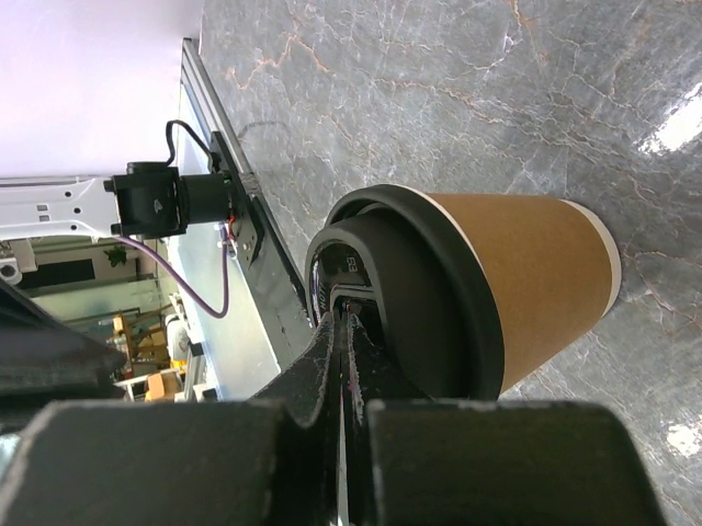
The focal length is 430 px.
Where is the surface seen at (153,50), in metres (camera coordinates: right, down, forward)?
(-0.315, -0.343, 0.684)

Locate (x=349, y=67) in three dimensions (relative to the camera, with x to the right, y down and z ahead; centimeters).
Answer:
(0.0, -14.3, 31.1)

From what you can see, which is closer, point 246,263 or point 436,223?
point 436,223

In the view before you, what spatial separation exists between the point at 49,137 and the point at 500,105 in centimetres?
78.3

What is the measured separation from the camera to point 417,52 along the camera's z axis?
0.823ft

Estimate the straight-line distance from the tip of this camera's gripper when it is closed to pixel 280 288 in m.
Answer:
0.345

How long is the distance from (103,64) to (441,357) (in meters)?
0.772

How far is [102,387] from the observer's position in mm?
132

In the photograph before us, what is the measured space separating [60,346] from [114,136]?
768 millimetres

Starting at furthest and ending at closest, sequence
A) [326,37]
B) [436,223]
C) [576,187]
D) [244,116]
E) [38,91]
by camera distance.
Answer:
[38,91]
[244,116]
[326,37]
[576,187]
[436,223]

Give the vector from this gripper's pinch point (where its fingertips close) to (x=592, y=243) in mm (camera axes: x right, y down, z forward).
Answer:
(92, -28, 8)

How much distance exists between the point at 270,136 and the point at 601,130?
1.133ft

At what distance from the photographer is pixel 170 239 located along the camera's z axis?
107.8cm

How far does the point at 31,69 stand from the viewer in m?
0.629

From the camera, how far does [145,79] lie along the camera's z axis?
0.715 meters

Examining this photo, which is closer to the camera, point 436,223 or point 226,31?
point 436,223

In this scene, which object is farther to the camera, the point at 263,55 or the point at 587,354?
the point at 263,55

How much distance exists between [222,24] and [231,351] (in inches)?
18.97

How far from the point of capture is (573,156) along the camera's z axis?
0.182m

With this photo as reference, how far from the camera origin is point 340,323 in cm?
13.4

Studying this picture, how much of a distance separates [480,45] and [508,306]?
0.156 m

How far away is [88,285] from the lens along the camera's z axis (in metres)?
3.615

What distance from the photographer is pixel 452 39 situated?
0.746 ft

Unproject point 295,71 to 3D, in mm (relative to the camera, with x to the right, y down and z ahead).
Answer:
(-48, -173, 383)

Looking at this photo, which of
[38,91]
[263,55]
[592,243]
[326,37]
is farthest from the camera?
[38,91]

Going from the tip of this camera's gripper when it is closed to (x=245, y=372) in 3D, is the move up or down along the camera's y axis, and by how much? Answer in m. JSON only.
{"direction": "down", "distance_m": 0.147}

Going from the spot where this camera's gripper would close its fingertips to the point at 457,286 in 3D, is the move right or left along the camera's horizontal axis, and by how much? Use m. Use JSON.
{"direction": "right", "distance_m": 0.030}
